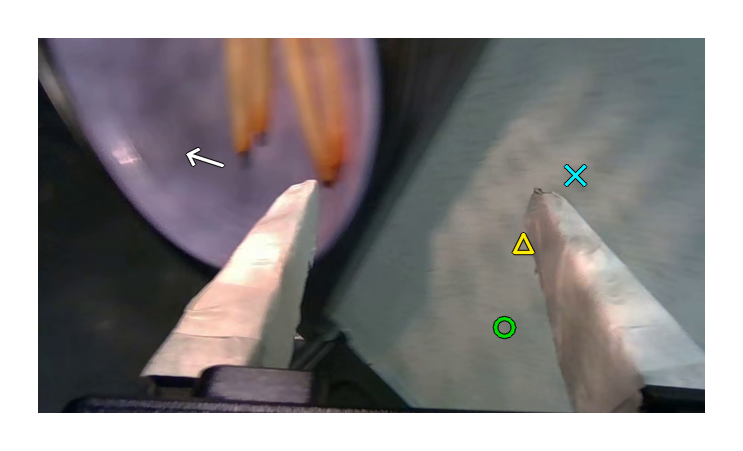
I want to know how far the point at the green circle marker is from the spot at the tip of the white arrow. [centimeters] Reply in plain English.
The distance is about 22.7 cm.
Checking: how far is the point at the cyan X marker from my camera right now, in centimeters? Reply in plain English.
I'd say 18.0 cm.
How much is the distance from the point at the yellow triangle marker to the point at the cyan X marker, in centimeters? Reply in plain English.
I'd say 5.1 cm.
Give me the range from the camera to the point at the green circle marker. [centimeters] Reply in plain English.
24.0 cm.
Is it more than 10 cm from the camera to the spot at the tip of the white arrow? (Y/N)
Y
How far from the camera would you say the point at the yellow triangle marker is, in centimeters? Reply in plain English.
The camera is 21.5 cm from the point at the yellow triangle marker.
